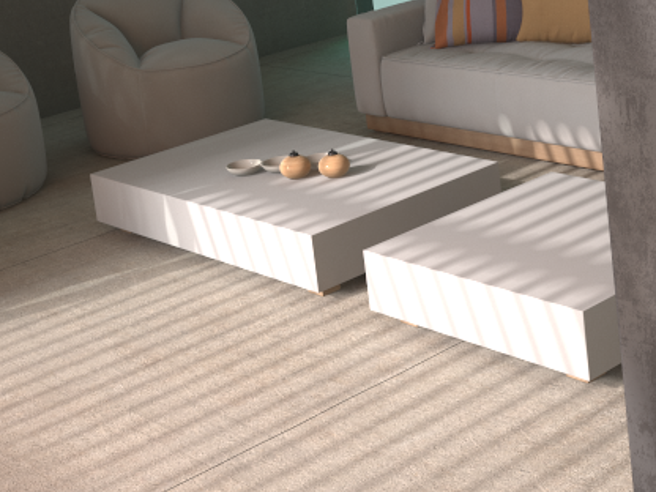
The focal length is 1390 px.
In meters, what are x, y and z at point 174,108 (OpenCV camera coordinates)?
(-0.74, -0.66, 6.70)

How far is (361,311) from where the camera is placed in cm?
466

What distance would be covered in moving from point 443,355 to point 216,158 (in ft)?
5.91

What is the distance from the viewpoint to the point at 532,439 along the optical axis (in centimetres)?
371

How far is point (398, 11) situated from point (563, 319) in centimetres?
303

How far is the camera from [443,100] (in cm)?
623

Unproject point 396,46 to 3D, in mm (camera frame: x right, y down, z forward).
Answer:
(325, -940, 6577)

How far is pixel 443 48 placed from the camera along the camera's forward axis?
646cm

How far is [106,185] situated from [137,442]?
1.87 metres

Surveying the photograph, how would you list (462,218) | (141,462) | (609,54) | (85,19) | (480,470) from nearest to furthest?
(609,54), (480,470), (141,462), (462,218), (85,19)

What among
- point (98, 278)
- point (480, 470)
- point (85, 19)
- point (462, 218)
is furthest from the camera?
point (85, 19)

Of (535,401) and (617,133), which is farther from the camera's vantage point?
(535,401)

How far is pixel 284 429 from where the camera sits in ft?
13.0

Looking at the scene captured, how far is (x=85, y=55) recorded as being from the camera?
6775 millimetres

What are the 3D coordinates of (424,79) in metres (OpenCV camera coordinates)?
(0.44, -0.75, 6.28)

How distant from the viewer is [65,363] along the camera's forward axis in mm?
4584

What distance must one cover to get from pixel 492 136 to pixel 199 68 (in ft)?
4.96

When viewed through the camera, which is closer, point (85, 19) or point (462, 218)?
point (462, 218)

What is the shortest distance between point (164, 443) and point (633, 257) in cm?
277

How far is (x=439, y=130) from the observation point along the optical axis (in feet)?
20.9

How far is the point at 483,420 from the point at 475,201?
1.44 meters

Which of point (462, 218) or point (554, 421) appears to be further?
point (462, 218)

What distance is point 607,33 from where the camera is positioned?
50.5 inches
